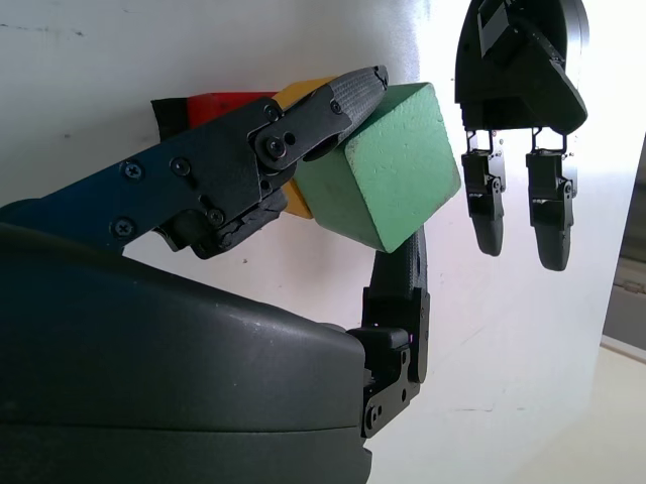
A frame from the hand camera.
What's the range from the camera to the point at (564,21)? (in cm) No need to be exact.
22 centimetres.
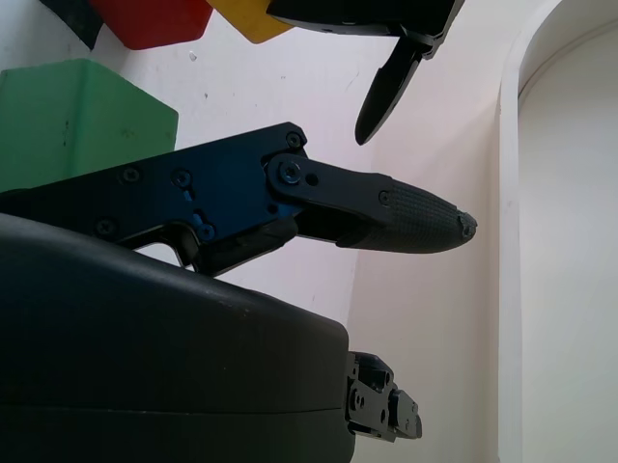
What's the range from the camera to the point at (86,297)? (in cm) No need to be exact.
5 centimetres.
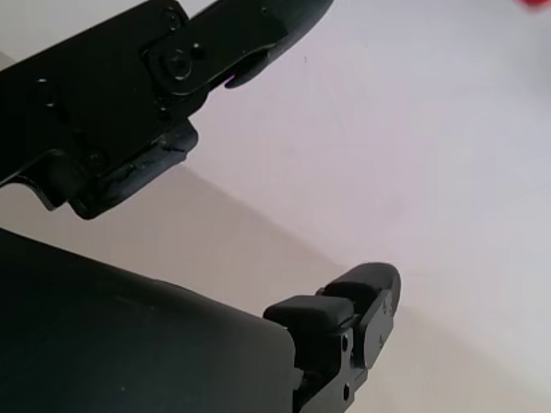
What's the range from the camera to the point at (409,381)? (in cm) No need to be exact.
85 centimetres.
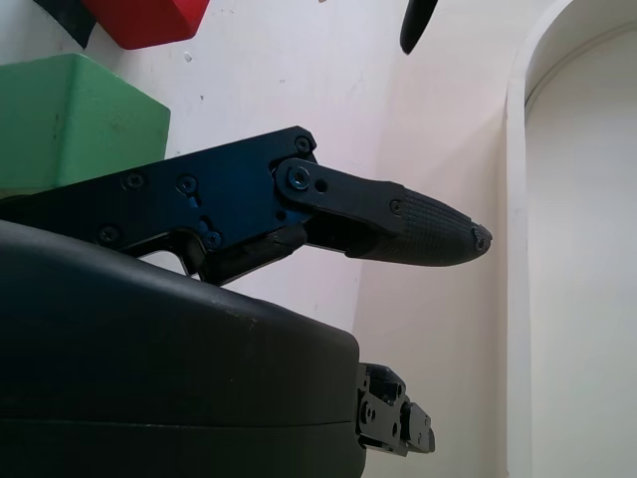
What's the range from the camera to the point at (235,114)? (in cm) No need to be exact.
31 centimetres.
